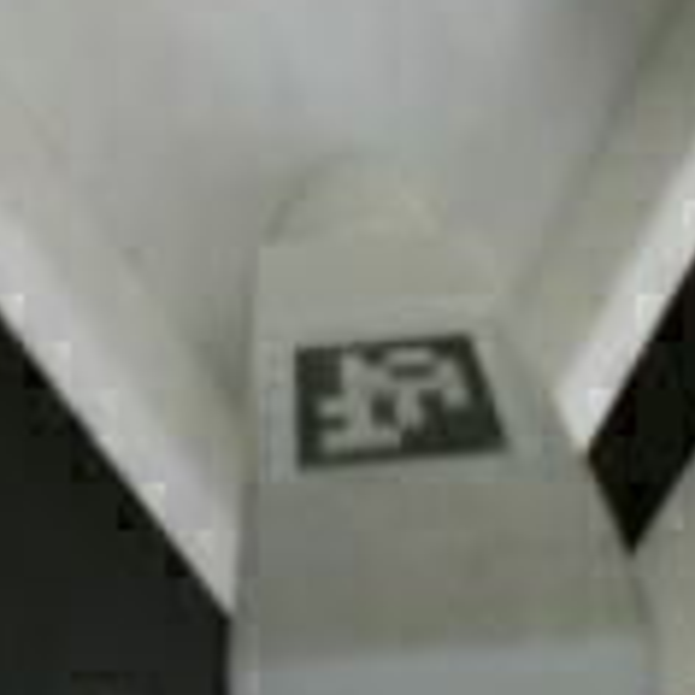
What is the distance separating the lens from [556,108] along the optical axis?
15.2 cm

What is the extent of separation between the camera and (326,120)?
5.88 inches

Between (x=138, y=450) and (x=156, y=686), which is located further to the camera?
(x=156, y=686)

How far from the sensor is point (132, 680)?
16.4 centimetres

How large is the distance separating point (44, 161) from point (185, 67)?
0.90 inches

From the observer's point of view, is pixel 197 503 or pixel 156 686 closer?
pixel 197 503

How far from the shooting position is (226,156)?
0.149m

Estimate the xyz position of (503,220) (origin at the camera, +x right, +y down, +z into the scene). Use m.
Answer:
(0.026, -0.012, 0.155)

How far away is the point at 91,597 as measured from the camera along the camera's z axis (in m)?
0.161

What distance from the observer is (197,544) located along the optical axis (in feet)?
0.446

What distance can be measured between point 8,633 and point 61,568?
0.011 metres

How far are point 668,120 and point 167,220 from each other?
8.0 centimetres

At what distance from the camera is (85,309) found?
131 millimetres

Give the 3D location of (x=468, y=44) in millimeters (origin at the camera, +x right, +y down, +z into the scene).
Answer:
(20, -28, 149)

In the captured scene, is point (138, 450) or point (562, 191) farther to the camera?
point (562, 191)

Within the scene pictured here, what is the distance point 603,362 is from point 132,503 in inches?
3.08

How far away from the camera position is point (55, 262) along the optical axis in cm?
13.1

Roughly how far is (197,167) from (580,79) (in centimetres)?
6.3

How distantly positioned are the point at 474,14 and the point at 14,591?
0.094 metres

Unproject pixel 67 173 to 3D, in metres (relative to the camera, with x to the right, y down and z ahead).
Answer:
(-0.044, -0.015, 0.147)

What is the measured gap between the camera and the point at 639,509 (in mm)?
167
